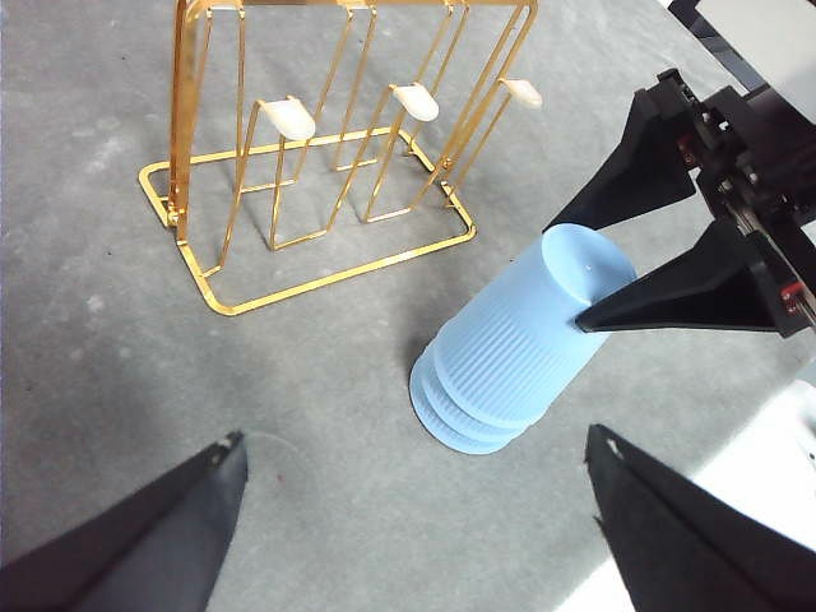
Q1. Give me the range from the camera to the blue ribbed cup at x=497, y=364. In centimeters, please. Roughly is fine. Just the number.
A1. 31

Q2. What does the blue ribbed cup at x=497, y=364 measure across, in centimeters? Roughly is fine. Just the number.
A2. 7

